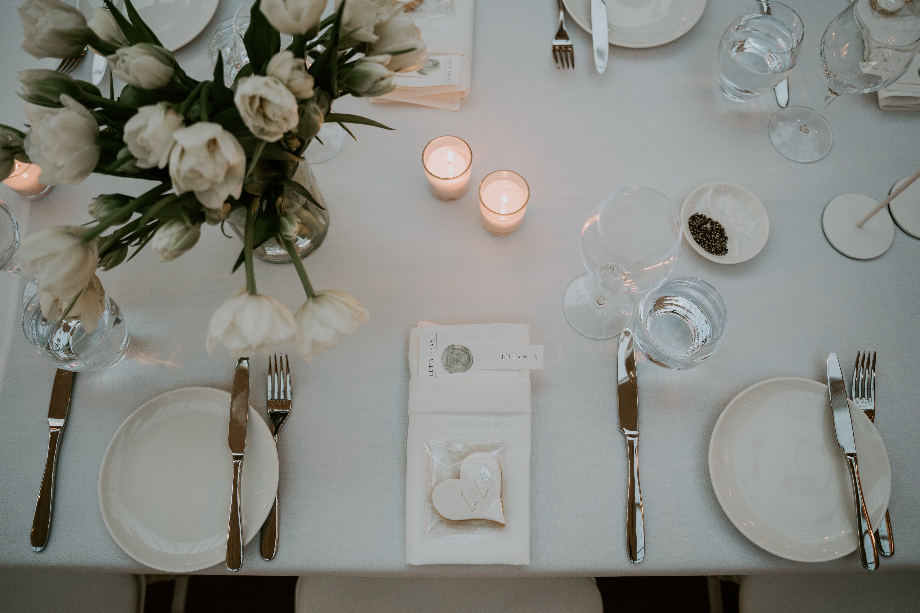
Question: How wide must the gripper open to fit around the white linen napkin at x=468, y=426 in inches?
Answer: I'd estimate 5in.

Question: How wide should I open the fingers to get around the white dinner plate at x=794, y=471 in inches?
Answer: The white dinner plate at x=794, y=471: about 7in.

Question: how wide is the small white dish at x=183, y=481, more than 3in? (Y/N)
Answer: Y

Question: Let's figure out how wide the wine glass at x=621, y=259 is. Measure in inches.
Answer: It measures about 4in.

